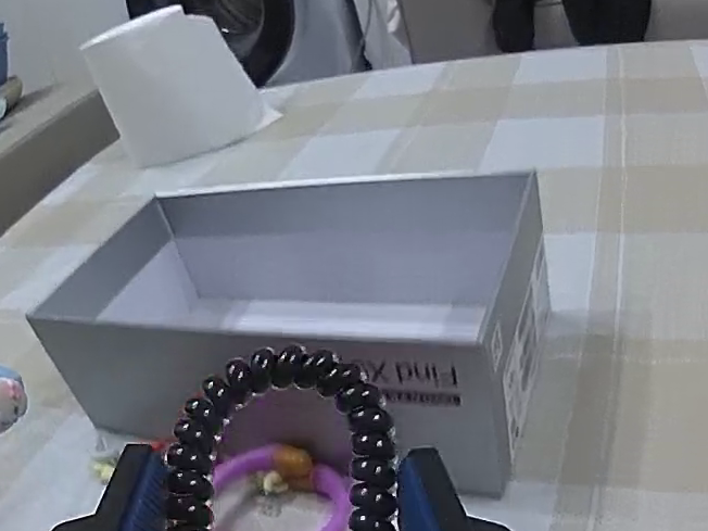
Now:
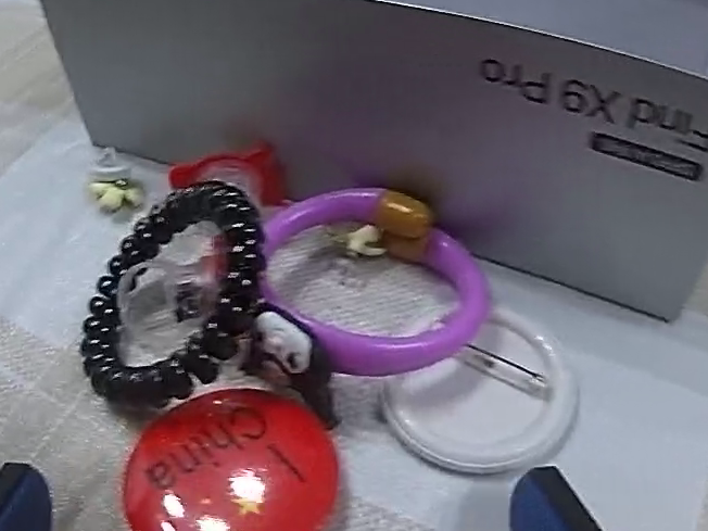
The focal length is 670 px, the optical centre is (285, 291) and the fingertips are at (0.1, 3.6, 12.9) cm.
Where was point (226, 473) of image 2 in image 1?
out of view
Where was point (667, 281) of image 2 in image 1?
[483, 469]
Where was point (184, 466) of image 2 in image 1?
out of view
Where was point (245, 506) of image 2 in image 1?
out of view
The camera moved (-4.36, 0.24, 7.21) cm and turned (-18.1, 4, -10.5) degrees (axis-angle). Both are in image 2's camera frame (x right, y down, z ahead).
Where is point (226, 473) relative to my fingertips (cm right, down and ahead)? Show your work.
Match in image 1: out of view, so can't triangulate
Estimated depth ≈ 12.4 cm
Right of the camera = (x - centre x) × depth / focal length = (226 - 285) × 12.4 / 670 = -1.1 cm
Down from the camera = (y - centre y) × depth / focal length = (473 - 291) × 12.4 / 670 = 3.4 cm
Offset = (right, down, depth) - fingertips = (-1.1, 3.4, 12.4) - (0.1, 3.6, 12.9) = (-1.2, -0.2, -0.5) cm
If I closed now, would that point be between the fingertips? yes
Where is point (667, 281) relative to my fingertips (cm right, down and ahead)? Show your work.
Match in image 1: (483, 469)
Lens distortion: too large to triangulate
Estimated depth ≈ 13.3 cm
Right of the camera ≈ 8.6 cm
Down from the camera ≈ -0.2 cm
Offset = (right, down, depth) - fingertips = (8.6, -0.2, 13.3) - (0.1, 3.6, 12.9) = (8.5, -3.8, 0.4) cm
If I closed now, would that point be between the fingertips? no
